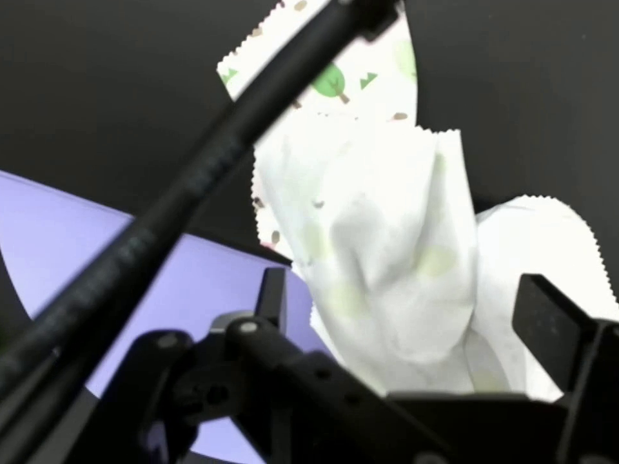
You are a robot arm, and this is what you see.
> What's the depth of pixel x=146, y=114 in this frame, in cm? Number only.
20.9
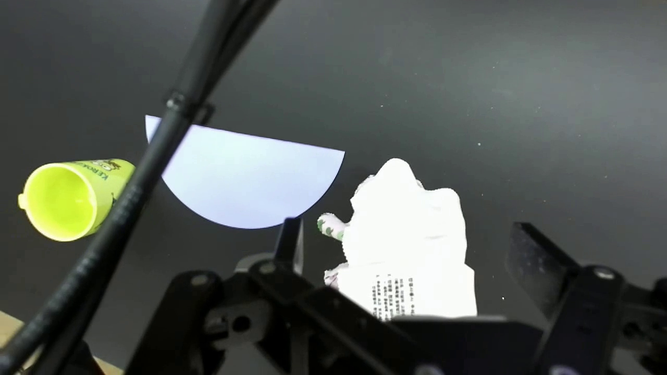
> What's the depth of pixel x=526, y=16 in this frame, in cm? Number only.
41.9
